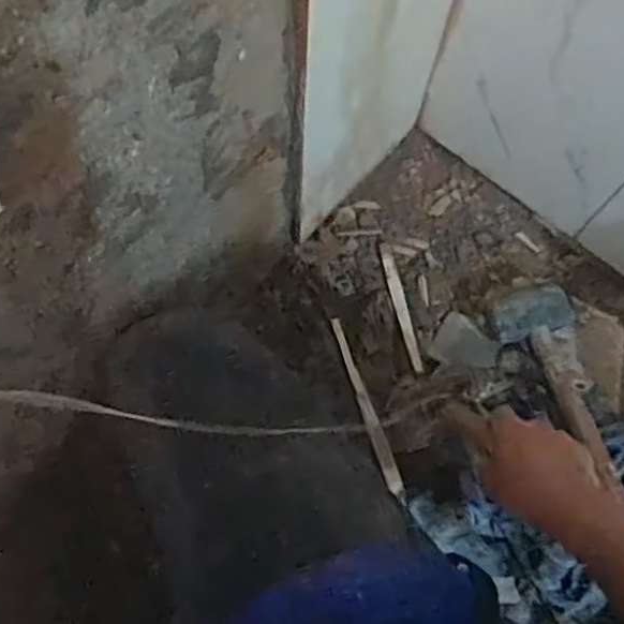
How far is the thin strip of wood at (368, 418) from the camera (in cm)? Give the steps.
Opposite edges: (333, 318), (402, 503)
Actual span ≈ 23.5 cm
Span in the image = sqrt((402 - 333)^2 + (503 - 318)^2) = 197 px
Focal length ≈ 710 px
Distance = focal length * actual span / span in the image = 710 * 23.5 / 197 = 84.7 cm
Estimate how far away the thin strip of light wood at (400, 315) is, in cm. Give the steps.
Opposite edges: (383, 242), (418, 373)
Actual span ≈ 16.9 cm
Span in the image = sqrt((418 - 383)^2 + (373 - 242)^2) = 136 px
Distance = focal length * actual span / span in the image = 710 * 16.9 / 136 = 88.2 cm
